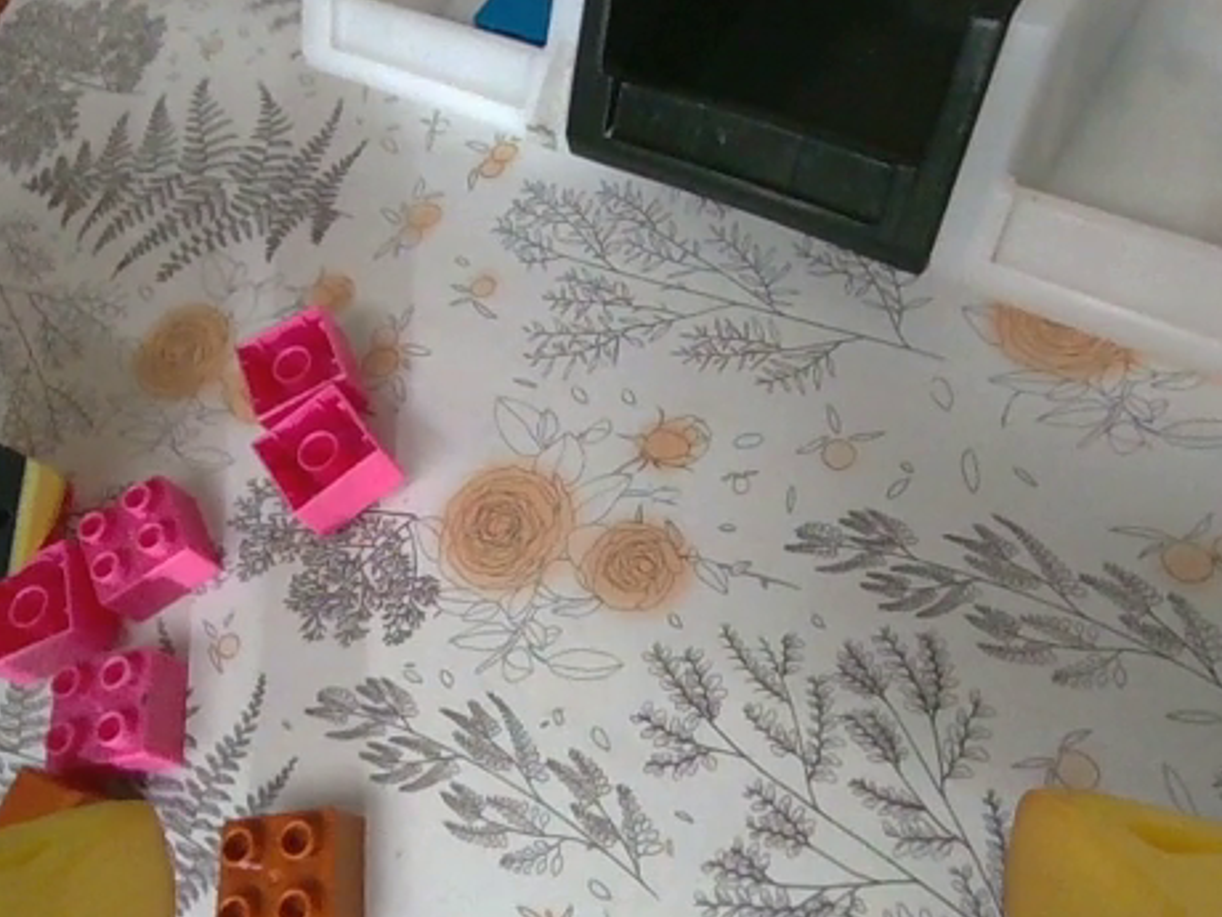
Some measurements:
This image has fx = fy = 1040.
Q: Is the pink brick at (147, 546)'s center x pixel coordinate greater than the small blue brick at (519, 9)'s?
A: No
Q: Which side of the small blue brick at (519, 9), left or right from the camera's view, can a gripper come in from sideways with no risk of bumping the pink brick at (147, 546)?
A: Right
